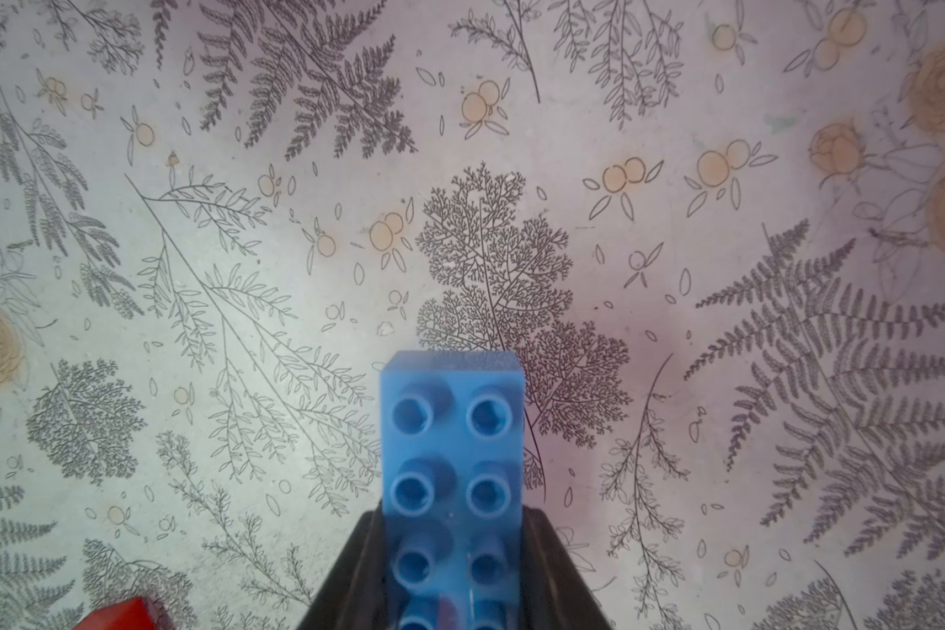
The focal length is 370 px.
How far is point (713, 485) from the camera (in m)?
0.158
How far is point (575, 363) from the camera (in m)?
0.154
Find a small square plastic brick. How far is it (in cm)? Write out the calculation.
Pixel: (451, 396)
Endpoints: (383, 506), (521, 506)
Apparent span = 521 − 383 = 138 px
Actual span ≈ 3.2 cm
Depth = focal length × actual span / apparent span = 370 × 3.2 / 138 = 8.6 cm
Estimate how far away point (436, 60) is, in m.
0.139
